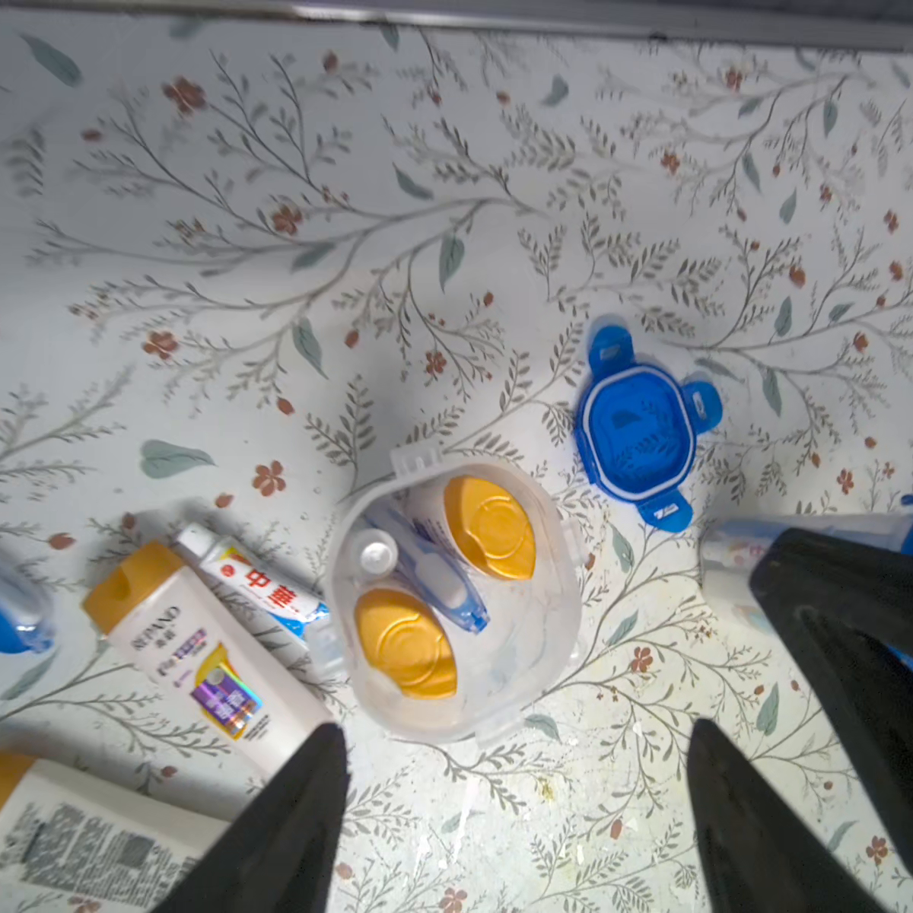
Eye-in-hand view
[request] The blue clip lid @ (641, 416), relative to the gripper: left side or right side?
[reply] right
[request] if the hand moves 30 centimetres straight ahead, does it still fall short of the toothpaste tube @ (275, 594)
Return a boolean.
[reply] false
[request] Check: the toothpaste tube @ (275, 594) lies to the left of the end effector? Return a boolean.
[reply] true
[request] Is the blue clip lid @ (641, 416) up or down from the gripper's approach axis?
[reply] down
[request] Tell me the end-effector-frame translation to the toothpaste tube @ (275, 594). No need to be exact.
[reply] left by 11 centimetres / down by 8 centimetres / forward by 13 centimetres
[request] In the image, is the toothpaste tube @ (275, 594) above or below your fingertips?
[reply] above
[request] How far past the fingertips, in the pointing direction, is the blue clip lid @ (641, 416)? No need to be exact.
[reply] approximately 25 centimetres
